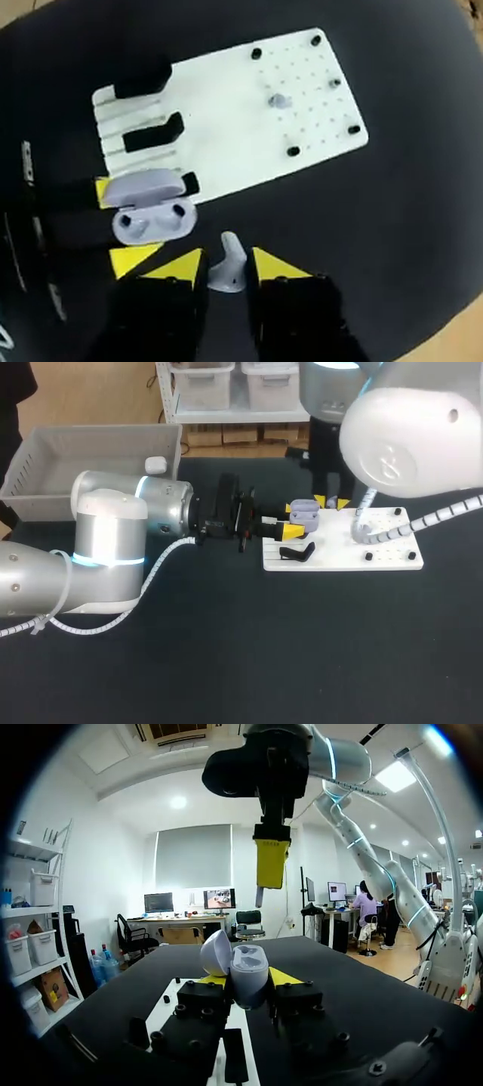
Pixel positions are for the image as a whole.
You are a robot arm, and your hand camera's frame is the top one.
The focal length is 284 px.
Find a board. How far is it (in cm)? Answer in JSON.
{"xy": [267, 140], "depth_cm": 30.5}
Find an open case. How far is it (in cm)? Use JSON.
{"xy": [149, 214], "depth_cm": 15.5}
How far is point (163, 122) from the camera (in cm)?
29.9
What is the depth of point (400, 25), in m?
0.354
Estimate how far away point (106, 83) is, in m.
0.309
